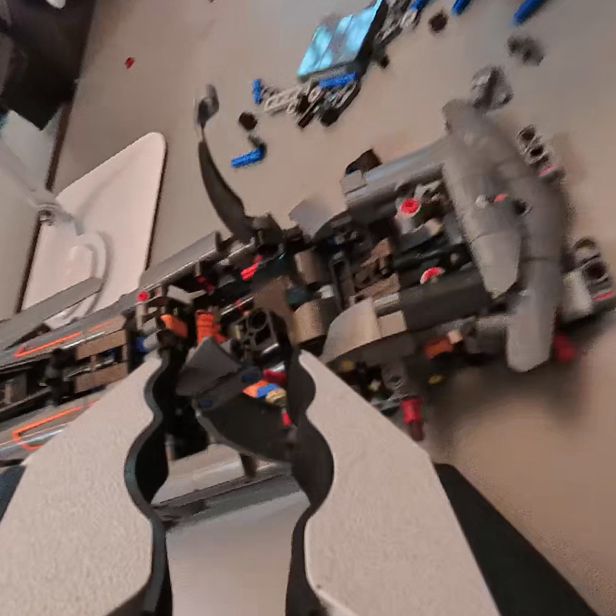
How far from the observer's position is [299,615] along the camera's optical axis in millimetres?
67

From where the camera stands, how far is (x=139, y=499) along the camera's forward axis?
7.9 centimetres

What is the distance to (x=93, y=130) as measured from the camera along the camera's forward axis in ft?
1.624

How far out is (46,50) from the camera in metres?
0.538

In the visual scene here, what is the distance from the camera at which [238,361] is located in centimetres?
12.8

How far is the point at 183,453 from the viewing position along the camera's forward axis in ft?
0.695

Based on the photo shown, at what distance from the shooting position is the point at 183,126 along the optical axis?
0.399 metres

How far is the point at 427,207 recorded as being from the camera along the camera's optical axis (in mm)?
220

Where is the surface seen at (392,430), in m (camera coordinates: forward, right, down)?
(0.103, 0.016, 0.025)

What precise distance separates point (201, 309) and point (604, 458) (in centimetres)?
16.9

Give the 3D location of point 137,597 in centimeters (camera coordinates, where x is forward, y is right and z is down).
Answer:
(6.1, -2.3, 3.8)

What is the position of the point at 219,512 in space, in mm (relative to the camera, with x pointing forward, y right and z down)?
(236, -44, 100)

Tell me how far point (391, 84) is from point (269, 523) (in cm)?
22.1

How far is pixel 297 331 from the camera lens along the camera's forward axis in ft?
0.653
